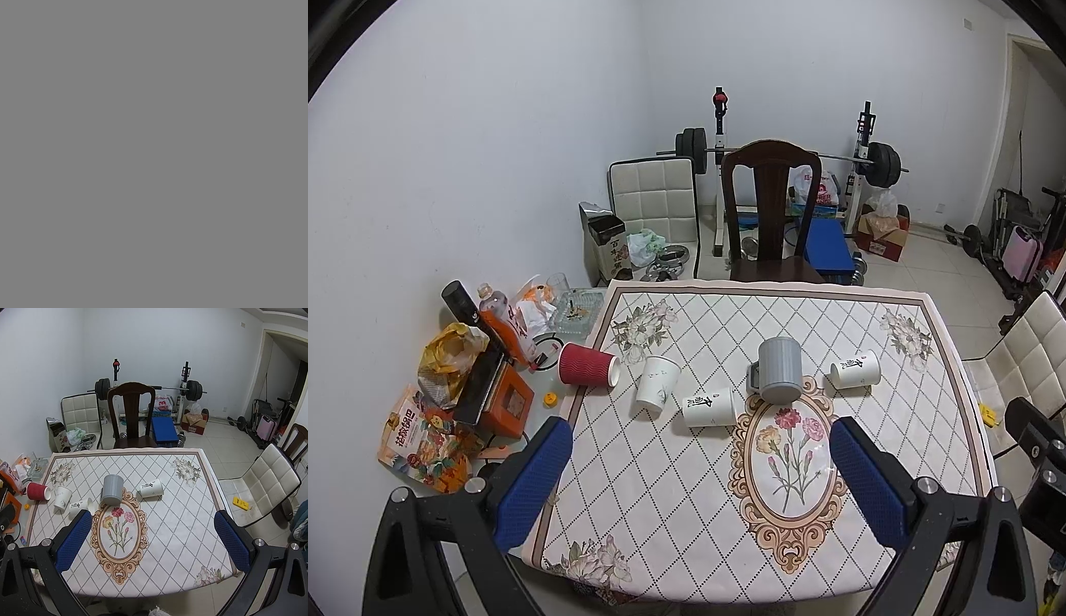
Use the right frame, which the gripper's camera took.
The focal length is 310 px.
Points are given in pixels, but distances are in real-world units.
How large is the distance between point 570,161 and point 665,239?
632 mm

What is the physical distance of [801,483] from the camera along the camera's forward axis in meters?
0.441

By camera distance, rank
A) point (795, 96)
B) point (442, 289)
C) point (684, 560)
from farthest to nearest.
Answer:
point (795, 96) > point (442, 289) > point (684, 560)

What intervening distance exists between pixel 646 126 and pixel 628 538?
83.54 inches

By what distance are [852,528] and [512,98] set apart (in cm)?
125.2

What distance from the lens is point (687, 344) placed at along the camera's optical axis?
681 mm

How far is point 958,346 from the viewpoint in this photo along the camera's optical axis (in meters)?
1.382

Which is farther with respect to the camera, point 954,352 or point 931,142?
point 931,142

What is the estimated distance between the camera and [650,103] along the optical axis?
1841 millimetres

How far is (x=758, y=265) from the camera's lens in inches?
55.01

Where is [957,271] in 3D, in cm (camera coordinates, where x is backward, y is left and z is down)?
(-188.8, -225.1, -35.2)

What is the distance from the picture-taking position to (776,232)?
4.331 ft

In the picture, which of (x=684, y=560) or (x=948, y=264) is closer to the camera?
(x=684, y=560)

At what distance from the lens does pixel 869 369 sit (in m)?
0.518

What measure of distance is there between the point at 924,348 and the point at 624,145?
64.61 inches

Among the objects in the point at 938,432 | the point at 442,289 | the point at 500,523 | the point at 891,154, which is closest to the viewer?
the point at 500,523

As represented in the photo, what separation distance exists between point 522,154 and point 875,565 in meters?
1.257

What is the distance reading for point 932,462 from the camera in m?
0.408

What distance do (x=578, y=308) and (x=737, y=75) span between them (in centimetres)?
189.8

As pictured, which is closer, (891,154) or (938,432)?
(938,432)

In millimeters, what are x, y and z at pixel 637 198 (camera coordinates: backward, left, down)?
(-1438, 237, -531)

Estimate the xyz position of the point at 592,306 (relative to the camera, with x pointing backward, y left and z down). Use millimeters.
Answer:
(-787, 242, -8)

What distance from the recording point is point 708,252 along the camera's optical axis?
2179 millimetres
